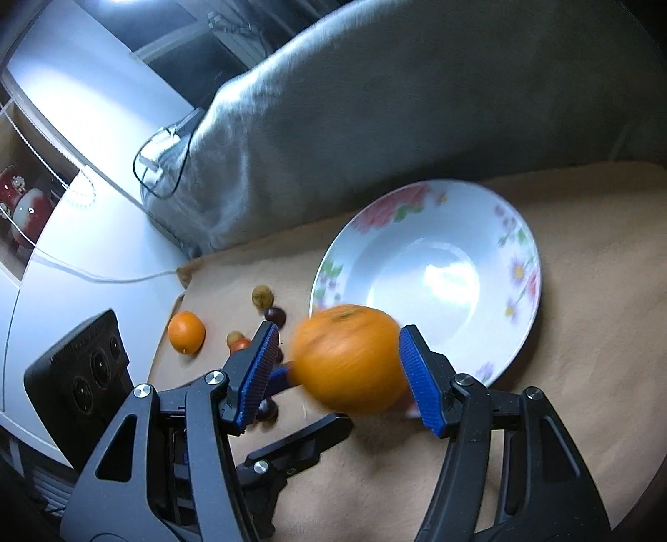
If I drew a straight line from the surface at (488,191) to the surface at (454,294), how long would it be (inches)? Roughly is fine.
~3 inches.
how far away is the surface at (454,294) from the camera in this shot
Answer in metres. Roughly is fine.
~0.17 metres.
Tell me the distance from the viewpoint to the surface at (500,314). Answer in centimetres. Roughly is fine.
~13 centimetres.
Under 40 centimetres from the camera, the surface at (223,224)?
Yes.
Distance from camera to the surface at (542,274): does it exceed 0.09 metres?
Yes.
